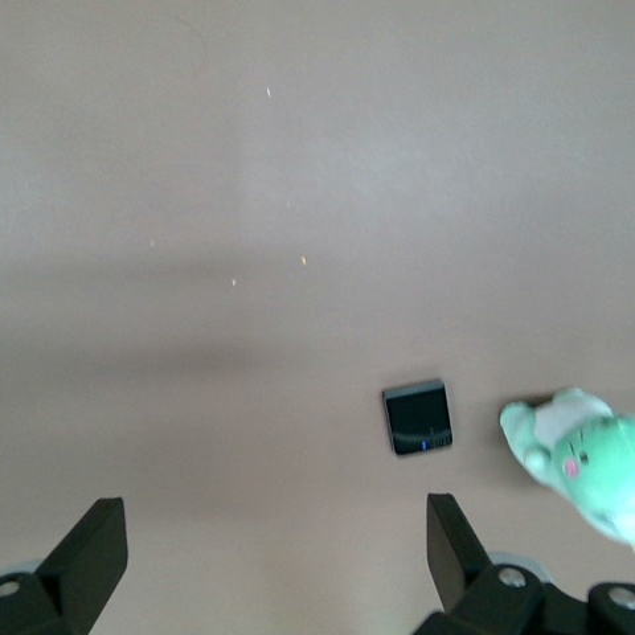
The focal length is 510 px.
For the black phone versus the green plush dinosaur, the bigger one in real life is the green plush dinosaur.
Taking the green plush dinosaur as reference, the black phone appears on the left side in the photo.
